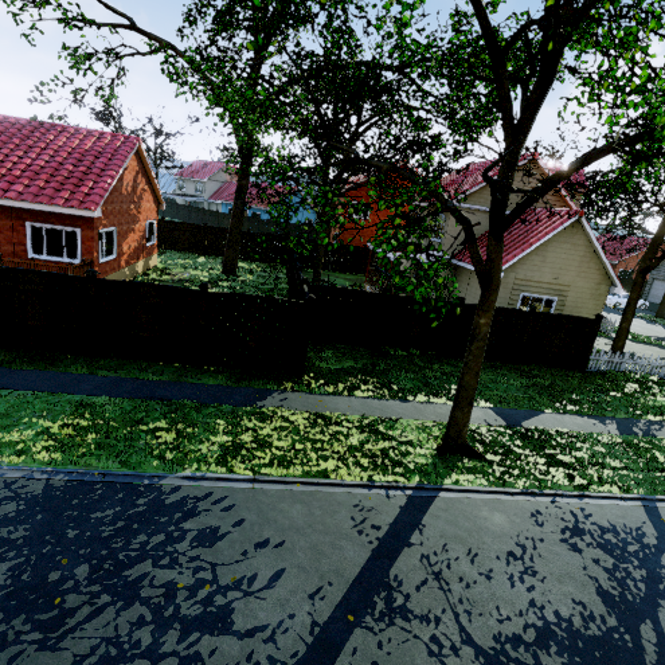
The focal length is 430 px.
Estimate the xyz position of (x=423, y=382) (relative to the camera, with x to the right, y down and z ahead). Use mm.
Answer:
(3113, 1706, 14649)

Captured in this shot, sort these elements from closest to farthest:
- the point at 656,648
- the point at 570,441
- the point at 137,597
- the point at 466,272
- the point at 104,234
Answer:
the point at 137,597 → the point at 656,648 → the point at 570,441 → the point at 104,234 → the point at 466,272

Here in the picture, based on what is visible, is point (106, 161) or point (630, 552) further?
point (106, 161)

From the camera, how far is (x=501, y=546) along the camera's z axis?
7813 mm

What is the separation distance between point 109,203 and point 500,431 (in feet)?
59.1

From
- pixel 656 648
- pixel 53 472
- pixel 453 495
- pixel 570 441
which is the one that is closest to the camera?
pixel 656 648

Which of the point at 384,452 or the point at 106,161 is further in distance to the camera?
the point at 106,161

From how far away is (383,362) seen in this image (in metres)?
15.9

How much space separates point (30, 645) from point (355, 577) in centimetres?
425

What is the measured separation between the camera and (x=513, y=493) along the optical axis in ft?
31.2

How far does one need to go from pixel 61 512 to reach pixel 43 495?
623 millimetres

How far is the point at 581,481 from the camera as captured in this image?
33.5 ft

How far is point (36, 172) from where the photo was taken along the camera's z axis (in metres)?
17.5

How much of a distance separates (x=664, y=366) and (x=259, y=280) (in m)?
21.8

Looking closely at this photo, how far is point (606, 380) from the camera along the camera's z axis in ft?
57.1

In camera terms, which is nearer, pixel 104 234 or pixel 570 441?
pixel 570 441

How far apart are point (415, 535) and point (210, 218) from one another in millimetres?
57618

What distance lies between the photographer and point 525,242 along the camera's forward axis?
2089 centimetres

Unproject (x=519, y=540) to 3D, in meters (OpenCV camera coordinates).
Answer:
(3.49, 3.90, 8.01)

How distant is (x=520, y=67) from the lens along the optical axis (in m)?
9.68

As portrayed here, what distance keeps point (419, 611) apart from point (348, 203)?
21.5ft

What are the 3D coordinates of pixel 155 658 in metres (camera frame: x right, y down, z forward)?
(-2.11, 3.90, 5.08)

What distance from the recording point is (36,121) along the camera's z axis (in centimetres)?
2016
